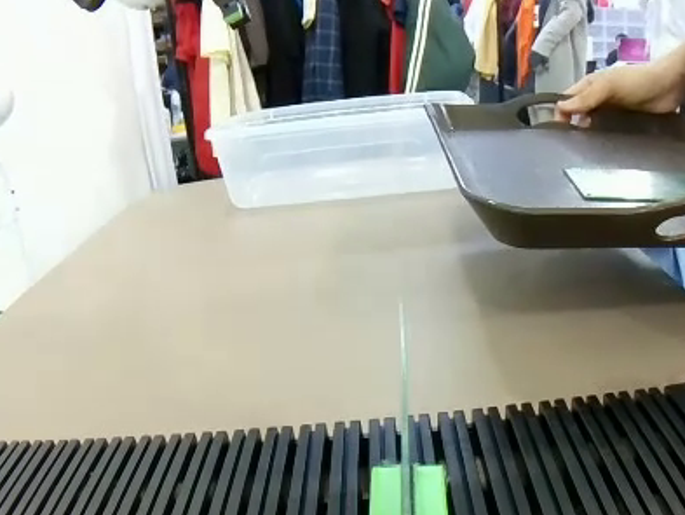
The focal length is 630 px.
Q: Estimate the distance from the camera to the surface at (586, 353).
A: Roughly 34.3 cm.
Q: If I'm looking through this camera, how far away is the surface at (649, 482)?
A: That's 22.2 cm.
Q: How far apart are the surface at (534, 124) and the surface at (586, 353) in real space, point to point?
A: Approximately 33.7 cm.
